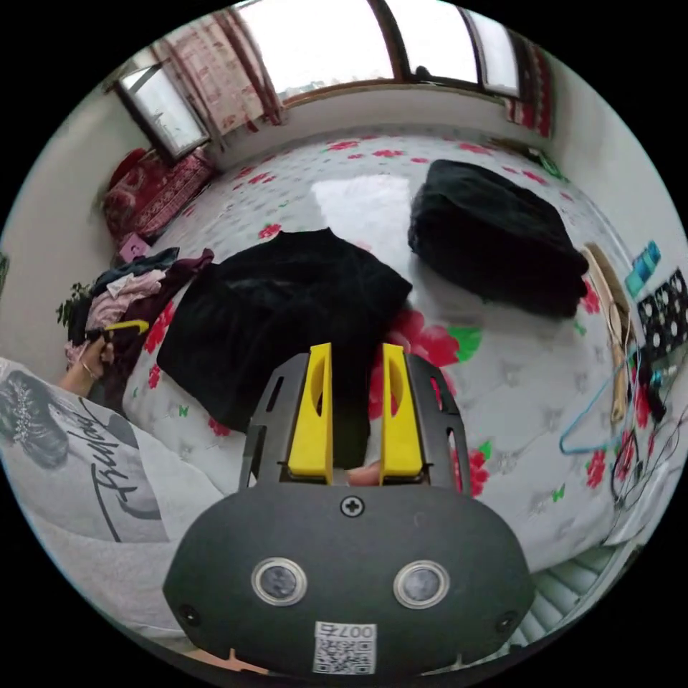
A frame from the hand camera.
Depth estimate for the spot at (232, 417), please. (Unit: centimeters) 34.8 cm, roughly.
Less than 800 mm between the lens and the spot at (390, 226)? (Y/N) Y
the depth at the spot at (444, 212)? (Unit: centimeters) Its depth is about 27.0 cm.
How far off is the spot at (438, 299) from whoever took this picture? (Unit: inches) About 15.0 in.
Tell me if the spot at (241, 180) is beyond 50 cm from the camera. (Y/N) Y
